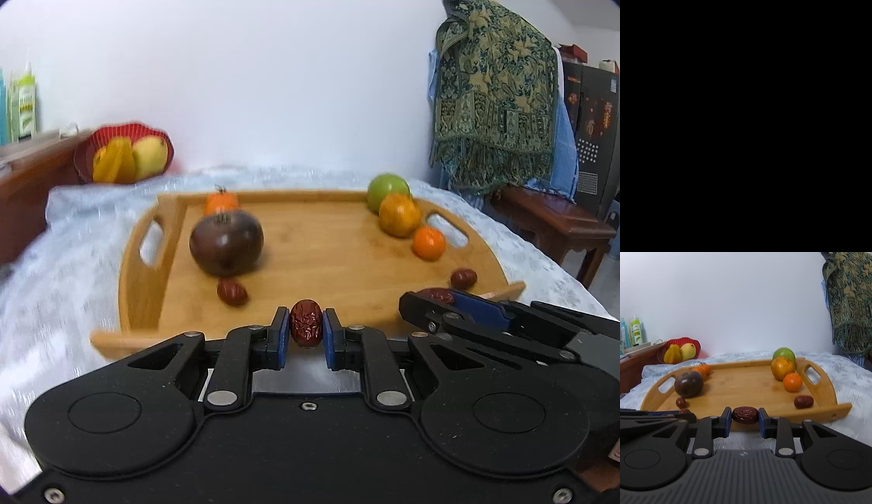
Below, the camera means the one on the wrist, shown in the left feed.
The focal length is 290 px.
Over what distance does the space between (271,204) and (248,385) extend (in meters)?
0.33

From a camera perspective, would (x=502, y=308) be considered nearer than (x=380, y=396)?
No

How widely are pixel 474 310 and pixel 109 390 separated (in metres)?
0.18

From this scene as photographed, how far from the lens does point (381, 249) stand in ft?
1.00

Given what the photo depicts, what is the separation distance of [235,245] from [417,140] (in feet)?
2.38

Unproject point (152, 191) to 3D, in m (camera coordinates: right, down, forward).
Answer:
(-0.240, -0.080, 0.395)

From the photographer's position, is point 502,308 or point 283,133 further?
point 283,133

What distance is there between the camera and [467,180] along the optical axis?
0.68 metres

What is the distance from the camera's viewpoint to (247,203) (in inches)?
14.83

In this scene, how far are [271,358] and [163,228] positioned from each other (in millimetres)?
244

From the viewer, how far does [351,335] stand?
10.4 cm

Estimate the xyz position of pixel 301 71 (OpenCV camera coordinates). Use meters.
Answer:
(-0.016, -0.416, 0.610)

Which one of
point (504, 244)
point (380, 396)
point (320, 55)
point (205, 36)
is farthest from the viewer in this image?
point (320, 55)

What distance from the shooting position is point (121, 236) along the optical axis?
289mm

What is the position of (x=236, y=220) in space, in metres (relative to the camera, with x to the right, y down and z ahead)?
(-0.060, -0.020, 0.236)

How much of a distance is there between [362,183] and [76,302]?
520 mm

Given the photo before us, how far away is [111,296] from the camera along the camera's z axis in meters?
0.21

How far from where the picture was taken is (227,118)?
62.5cm

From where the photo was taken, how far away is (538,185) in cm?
73.9

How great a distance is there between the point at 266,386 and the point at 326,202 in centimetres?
28.8

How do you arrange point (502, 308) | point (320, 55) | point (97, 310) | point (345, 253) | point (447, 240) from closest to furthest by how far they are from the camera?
point (502, 308)
point (97, 310)
point (345, 253)
point (447, 240)
point (320, 55)

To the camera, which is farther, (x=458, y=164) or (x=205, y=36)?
(x=458, y=164)

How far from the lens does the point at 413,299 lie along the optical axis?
6.50 inches
